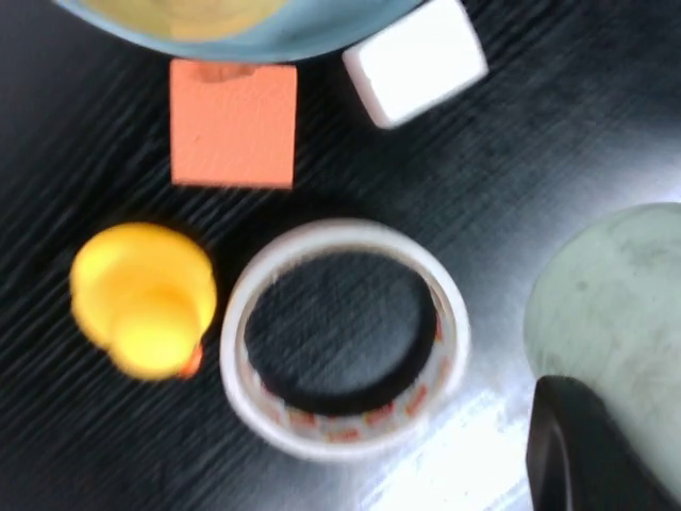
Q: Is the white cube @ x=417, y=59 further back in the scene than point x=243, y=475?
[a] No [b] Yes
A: a
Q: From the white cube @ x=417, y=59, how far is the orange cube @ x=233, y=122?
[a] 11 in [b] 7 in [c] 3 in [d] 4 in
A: c
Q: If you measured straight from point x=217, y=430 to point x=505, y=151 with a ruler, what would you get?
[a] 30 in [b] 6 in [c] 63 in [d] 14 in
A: b
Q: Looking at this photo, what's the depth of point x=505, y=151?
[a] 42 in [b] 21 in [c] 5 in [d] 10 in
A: d
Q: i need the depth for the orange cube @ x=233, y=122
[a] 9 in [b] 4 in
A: a
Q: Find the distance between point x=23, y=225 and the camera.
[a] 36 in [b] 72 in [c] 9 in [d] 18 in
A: c
